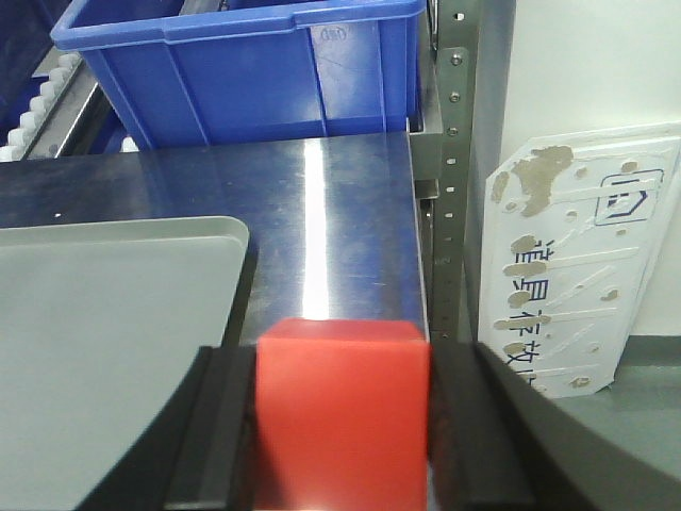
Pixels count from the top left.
camera distance: pixel column 255, row 22 less than the white sign at pixel column 564, row 266?
Yes.
Which sits in front relative to the camera, the red block at pixel column 341, row 383 or pixel column 276, row 18?
The red block at pixel column 341, row 383.
Is pixel column 119, row 129 more distant from the camera than 30 centimeters?
Yes.
Tell me whether pixel column 507, row 457 is closer to the camera than pixel column 388, row 226.
Yes.
If you measured straight from the red block at pixel column 341, row 383 to the white sign at pixel column 564, row 266 with a ruler, what would you get? Answer in cm.
Approx. 88.0 centimeters.
